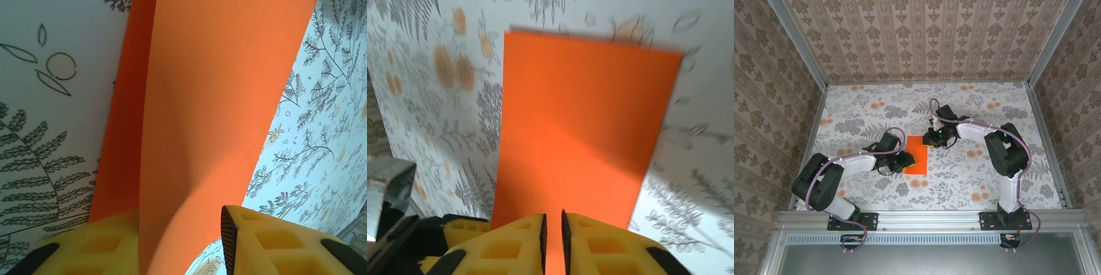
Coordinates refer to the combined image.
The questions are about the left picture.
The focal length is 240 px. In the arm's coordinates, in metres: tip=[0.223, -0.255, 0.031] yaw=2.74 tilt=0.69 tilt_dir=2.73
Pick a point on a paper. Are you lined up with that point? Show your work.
Paper: pixel (207, 92)
Where the gripper would land if lowered straight down: (173, 202)
Error right in the picture ≈ 0.021 m
Error up in the picture ≈ 0.043 m
Picture right, in the arm's axes = (cos(yaw), sin(yaw)) = (cos(2.74), sin(2.74)) = (-0.920, 0.391)
Picture up, in the arm's axes = (-sin(yaw), cos(yaw)) = (-0.391, -0.920)
Move = error right · picture right + error up · picture up = 0.021 · (-0.920, 0.391) + 0.043 · (-0.391, -0.920) = (-0.036, -0.031) m
New position = tip + move = (0.223, -0.255) + (-0.036, -0.031) = (0.187, -0.286) m
Distance to move = √((-0.036)² + (-0.031)²) = 0.048 m
Lined up (within 0.02 m)? 0.048 ≥ 0.02, so no
